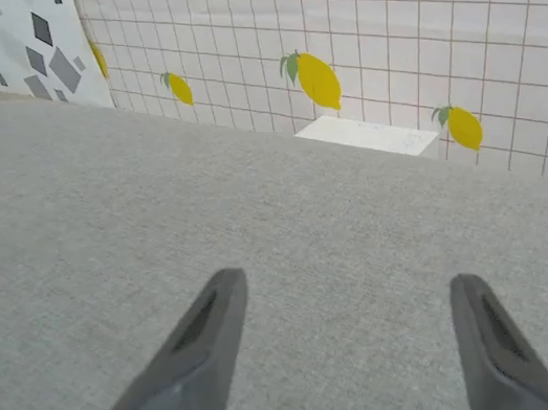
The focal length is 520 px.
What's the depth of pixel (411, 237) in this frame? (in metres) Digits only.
0.206
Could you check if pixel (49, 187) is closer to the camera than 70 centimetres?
Yes.
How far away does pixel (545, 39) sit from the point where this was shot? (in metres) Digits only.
0.643
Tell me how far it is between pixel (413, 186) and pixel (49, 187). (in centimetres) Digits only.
19.4
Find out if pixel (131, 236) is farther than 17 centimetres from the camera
Yes.
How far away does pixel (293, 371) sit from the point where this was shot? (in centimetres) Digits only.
15.2
